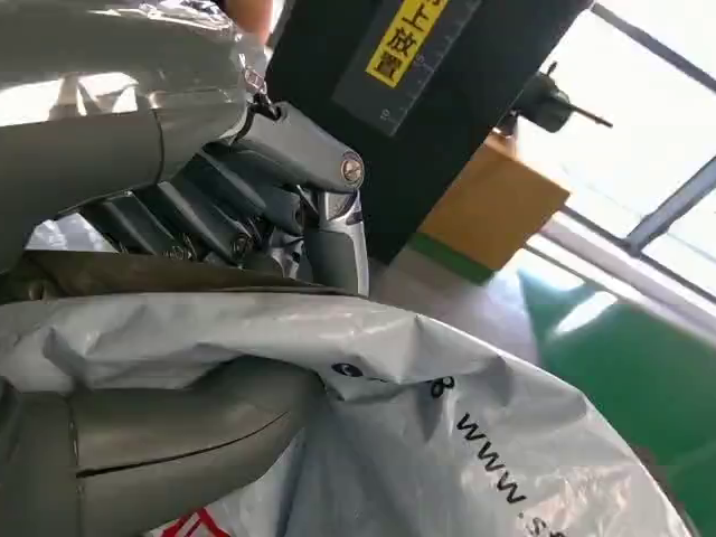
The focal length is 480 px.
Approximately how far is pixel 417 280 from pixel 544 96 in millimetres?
235

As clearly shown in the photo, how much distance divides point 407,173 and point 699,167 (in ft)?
7.636

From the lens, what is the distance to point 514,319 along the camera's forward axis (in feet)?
1.426

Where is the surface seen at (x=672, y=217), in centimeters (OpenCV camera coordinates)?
(141.0, -22.8, 223.7)

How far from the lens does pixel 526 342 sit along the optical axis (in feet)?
1.357

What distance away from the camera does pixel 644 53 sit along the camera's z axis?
1.962m

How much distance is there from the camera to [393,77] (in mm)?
299

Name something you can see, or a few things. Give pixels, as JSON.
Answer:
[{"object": "bag", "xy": [470, 449]}]

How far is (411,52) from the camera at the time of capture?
0.950 ft

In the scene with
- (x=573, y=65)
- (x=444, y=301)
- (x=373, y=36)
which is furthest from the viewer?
(x=573, y=65)

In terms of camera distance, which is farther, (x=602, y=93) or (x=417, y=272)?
(x=602, y=93)

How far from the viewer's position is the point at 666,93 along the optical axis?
2016 millimetres

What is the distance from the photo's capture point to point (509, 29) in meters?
0.275

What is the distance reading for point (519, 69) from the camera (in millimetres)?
285

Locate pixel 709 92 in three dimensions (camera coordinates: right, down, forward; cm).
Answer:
(138.9, -69.8, 198.1)

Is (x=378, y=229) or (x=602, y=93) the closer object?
(x=378, y=229)

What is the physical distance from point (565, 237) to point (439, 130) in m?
2.115

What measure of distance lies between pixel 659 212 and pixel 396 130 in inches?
93.19
